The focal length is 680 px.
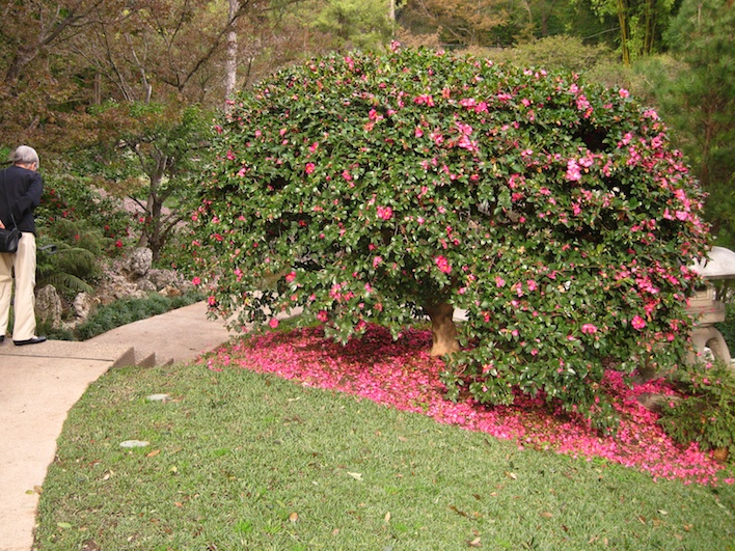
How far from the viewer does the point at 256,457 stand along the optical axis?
3636mm

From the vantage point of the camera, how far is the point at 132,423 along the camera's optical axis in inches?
155

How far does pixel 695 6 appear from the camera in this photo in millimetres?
7612

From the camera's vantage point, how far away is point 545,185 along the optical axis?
4496 mm

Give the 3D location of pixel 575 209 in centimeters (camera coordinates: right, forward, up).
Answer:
(132, 441, 42)

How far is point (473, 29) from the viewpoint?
27.3 m

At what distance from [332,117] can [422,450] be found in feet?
7.75

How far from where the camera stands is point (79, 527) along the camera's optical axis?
288cm

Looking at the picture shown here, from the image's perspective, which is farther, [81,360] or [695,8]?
[695,8]

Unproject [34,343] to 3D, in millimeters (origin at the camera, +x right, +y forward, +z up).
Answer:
(-2561, 5148, -527)

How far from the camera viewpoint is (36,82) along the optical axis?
7638 mm

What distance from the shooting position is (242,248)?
16.5ft

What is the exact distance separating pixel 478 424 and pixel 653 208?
1851 millimetres

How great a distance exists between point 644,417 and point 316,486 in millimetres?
2961

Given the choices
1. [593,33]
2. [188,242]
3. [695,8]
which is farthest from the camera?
[593,33]

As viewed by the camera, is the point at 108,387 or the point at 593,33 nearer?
the point at 108,387

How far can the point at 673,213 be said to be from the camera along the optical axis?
4.54m

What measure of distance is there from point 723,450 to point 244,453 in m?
3.39

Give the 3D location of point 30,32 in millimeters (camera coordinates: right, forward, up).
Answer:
(-4104, 8112, 2961)

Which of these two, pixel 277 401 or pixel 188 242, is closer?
pixel 277 401

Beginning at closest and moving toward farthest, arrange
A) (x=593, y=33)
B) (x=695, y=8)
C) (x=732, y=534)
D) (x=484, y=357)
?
(x=732, y=534) → (x=484, y=357) → (x=695, y=8) → (x=593, y=33)

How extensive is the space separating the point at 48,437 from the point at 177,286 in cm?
599

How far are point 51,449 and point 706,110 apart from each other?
7.47 metres
